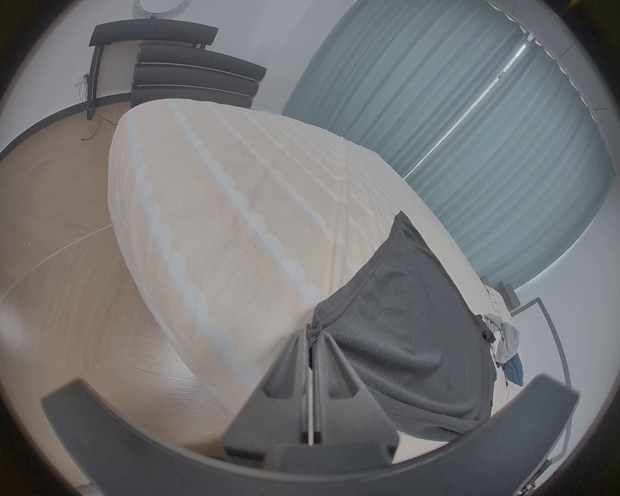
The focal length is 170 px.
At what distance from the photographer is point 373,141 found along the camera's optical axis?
1387 mm

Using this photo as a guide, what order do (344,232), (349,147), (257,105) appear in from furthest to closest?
(257,105)
(349,147)
(344,232)

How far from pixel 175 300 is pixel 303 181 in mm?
220

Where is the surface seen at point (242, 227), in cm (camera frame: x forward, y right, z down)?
(14.1, -5.8, -1.8)

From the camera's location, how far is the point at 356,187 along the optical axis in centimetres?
36.3

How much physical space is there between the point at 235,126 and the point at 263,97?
2039 mm

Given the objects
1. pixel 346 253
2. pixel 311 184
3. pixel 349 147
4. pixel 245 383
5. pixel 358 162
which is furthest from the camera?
pixel 349 147

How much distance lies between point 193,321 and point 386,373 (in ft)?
0.540

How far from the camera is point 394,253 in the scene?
0.245 meters

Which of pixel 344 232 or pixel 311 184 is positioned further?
pixel 311 184

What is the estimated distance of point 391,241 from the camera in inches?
10.80

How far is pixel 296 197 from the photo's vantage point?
20.8 centimetres

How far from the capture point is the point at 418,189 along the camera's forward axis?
1.305m

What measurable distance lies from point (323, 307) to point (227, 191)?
0.143 meters

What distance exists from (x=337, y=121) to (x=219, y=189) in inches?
75.09

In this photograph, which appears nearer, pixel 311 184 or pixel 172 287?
pixel 172 287

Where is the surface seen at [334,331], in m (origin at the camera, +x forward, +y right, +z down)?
(0.120, 0.019, 0.064)

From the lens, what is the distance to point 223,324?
0.098 metres

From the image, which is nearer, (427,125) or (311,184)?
(311,184)

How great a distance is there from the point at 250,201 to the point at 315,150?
29.6 centimetres

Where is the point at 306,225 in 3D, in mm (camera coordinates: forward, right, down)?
(189, -2, -26)

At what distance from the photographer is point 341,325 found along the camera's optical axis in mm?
126

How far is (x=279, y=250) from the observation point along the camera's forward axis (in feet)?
0.489
